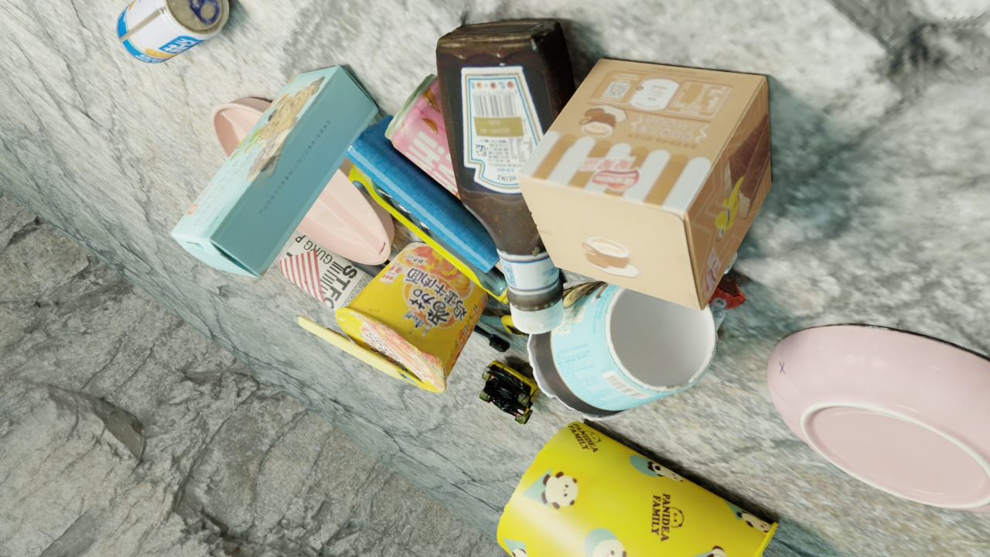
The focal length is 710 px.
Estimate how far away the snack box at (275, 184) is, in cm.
55.3
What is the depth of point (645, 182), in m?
0.336
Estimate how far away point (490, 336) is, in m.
0.814
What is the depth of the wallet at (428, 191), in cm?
53.7
